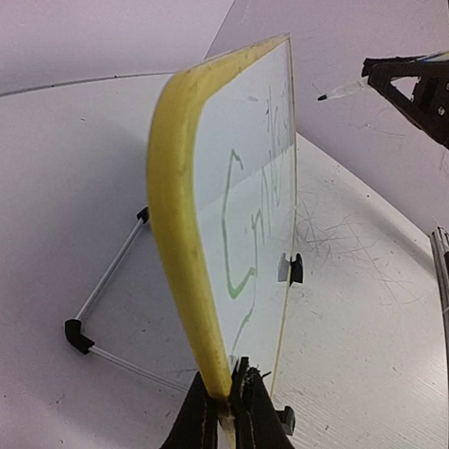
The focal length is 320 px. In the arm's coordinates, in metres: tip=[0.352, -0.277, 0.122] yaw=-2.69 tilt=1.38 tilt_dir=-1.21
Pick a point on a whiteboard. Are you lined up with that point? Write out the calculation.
Whiteboard: pixel (230, 182)
Where the gripper would land if it went straight down: (146, 443)
Gap right in the picture ≈ -0.022 m (measured parallel to the ground, though from here the point appears right of the landing spot)
Gap up in the picture ≈ 0.031 m
Picture right, in the arm's axes = (cos(yaw), sin(yaw)) = (cos(-2.69), sin(-2.69)) = (-0.900, -0.436)
Picture up, in the arm's axes = (-sin(yaw), cos(yaw)) = (0.436, -0.900)
Move = gap right * picture right + gap up * picture up = -0.022 * (-0.900, -0.436) + 0.031 * (0.436, -0.900) = (0.033, -0.018) m
Goal = tip + move = (0.352, -0.277) + (0.033, -0.018) = (0.385, -0.295) m
Length of the move = sqrt(0.033^2 + (-0.018)^2) = 0.038 m
Lined up (within 0.02 m)? 0.038 >= 0.02, so no
